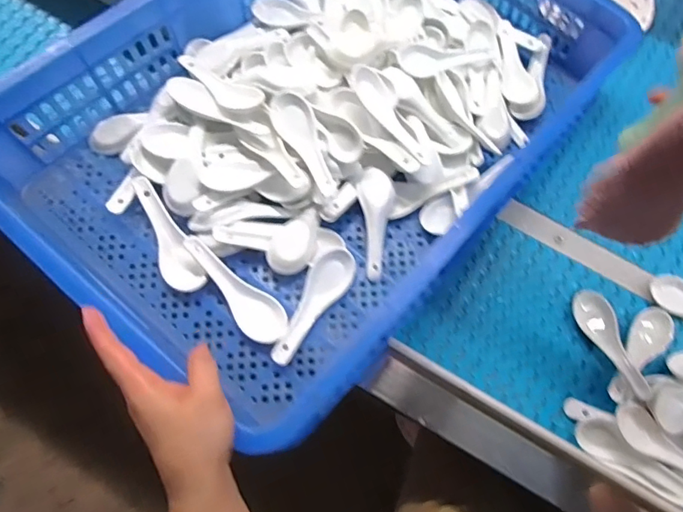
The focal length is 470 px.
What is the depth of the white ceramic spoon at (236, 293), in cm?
45.2
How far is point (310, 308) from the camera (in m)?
0.448
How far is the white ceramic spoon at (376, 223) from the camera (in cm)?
49.7
